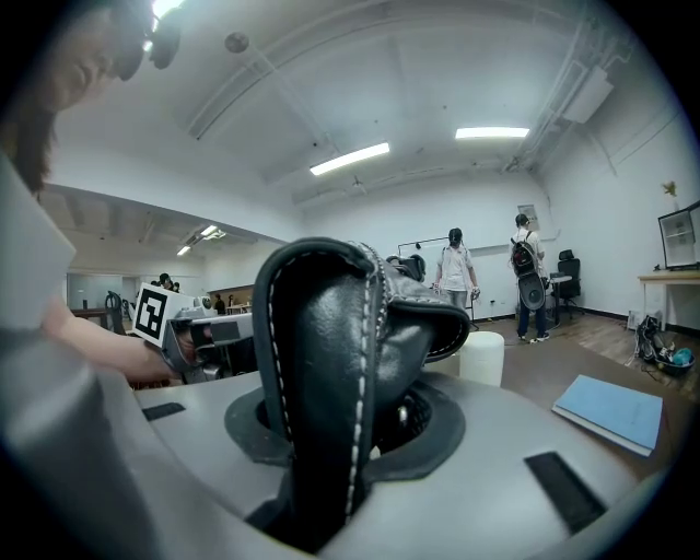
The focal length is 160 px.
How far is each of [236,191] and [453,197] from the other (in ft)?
13.28

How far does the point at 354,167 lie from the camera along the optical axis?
2.94 metres

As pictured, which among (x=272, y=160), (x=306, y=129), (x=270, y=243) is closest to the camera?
(x=306, y=129)

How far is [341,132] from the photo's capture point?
214.8cm

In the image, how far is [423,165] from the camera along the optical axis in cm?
271.0

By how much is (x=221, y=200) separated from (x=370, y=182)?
106.51 inches

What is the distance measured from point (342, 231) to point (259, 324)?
374.2 centimetres

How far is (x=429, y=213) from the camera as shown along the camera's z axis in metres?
3.04

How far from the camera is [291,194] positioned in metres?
3.57

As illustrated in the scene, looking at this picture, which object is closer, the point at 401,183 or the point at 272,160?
the point at 272,160

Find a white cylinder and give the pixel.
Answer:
(482, 357)

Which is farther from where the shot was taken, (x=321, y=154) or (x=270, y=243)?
(x=270, y=243)

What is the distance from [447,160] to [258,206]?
3741 mm

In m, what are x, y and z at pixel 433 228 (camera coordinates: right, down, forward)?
(1.671, -0.977, 3.010)

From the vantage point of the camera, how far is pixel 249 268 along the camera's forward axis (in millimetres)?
4807

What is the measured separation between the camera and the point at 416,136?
217.8 centimetres

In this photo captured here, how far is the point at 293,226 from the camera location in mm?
3682

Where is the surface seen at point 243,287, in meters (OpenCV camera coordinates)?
(-3.555, 0.336, 4.975)
